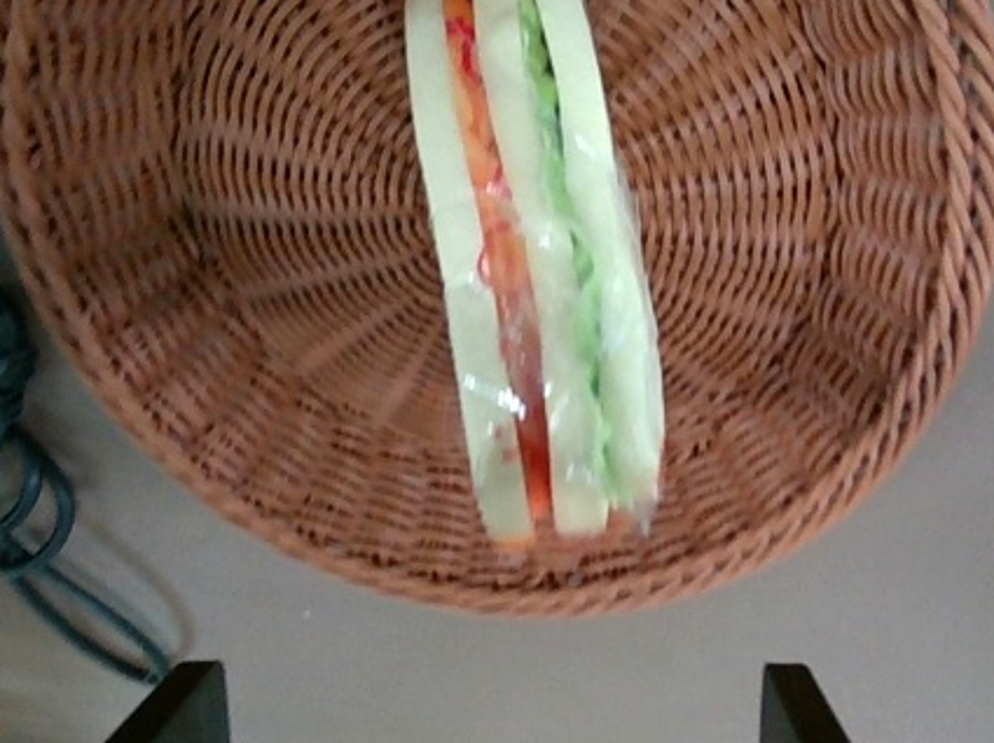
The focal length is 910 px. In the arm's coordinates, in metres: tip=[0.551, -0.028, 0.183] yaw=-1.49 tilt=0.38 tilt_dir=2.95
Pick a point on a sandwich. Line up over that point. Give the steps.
Sandwich: pixel (527, 260)
Spot straight below the gripper: (552, 439)
Offset right in the image ≈ -0.009 m
Offset up in the image ≈ 0.039 m
Image right, in the arm's axes = (cos(yaw), sin(yaw)) = (cos(-1.49), sin(-1.49)) = (0.081, -0.997)
Image up, in the arm's axes = (-sin(yaw), cos(yaw)) = (0.997, 0.081)
Move = offset right × image right + offset up × image up = -0.009 × (0.081, -0.997) + 0.039 × (0.997, 0.081) = (0.038, 0.012) m
New position = tip + move = (0.551, -0.028) + (0.038, 0.012) = (0.589, -0.016) m
Length of the move = √(0.038² + 0.012²) = 0.040 m
Lined up before moving (within 0.02 m)? 0.040 ≥ 0.02, so no
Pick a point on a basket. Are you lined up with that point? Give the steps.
Basket: pixel (167, 164)
Spot straight below the gripper: (552, 439)
Offset right in the image ≈ -0.141 m
Offset up in the image ≈ 0.039 m
Image right, in the arm's axes = (cos(yaw), sin(yaw)) = (cos(-1.49), sin(-1.49)) = (0.081, -0.997)
Image up, in the arm's axes = (-sin(yaw), cos(yaw)) = (0.997, 0.081)
Move = offset right × image right + offset up × image up = -0.141 × (0.081, -0.997) + 0.039 × (0.997, 0.081) = (0.027, 0.144) m
New position = tip + move = (0.551, -0.028) + (0.027, 0.144) = (0.578, 0.116) m
Length of the move = √(0.027² + 0.144²) = 0.147 m
Lined up (within 0.02 m)? 0.147 ≥ 0.02, so no
